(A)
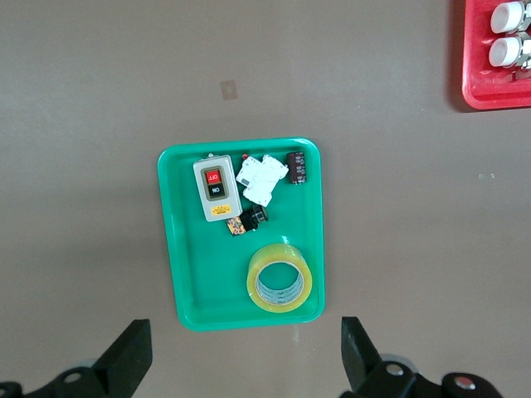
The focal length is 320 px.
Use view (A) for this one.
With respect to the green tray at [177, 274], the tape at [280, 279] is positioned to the right in the frame.
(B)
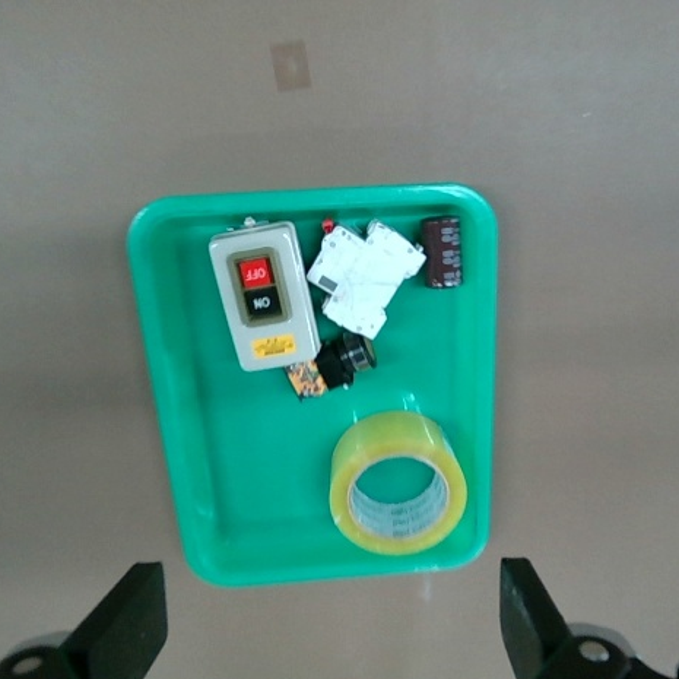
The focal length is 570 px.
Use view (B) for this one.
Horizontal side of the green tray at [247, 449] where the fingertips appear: right
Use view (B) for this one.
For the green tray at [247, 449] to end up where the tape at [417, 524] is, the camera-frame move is 14.5 centimeters to the right, 6.4 centimeters down and 0.5 centimeters back.
